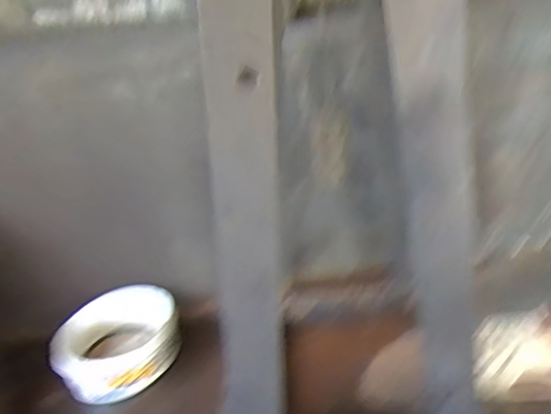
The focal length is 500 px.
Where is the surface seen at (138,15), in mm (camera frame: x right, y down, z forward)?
(-262, -368, 975)

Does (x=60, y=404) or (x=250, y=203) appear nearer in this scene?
(x=250, y=203)

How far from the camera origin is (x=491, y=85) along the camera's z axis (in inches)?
34.48

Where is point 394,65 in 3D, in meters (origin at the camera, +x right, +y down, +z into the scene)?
(0.107, -0.126, 0.446)

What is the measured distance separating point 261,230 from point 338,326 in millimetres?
499

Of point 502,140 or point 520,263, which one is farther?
point 520,263

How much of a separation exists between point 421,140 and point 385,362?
0.519m

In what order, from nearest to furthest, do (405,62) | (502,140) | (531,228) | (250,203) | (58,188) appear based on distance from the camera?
(405,62) < (250,203) < (502,140) < (531,228) < (58,188)

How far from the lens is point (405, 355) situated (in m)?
0.857

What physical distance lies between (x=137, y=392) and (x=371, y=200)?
22.56 inches

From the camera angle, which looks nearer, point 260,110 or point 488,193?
point 260,110

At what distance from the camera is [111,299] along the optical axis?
3.325 feet

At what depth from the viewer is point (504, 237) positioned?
3.485 feet

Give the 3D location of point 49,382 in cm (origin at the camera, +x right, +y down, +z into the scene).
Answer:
(-40.9, 31.8, 91.6)

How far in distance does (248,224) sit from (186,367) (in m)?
0.536

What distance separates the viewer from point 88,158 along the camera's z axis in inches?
43.54

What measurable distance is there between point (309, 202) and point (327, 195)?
4.0 cm

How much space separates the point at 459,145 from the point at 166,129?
641 millimetres

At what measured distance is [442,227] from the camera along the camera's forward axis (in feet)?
1.732

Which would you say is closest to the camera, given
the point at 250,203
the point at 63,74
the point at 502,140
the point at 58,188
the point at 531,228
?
the point at 250,203

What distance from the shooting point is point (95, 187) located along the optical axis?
1186 millimetres

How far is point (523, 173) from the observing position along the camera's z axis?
39.04 inches

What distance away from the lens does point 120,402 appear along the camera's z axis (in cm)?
88.9
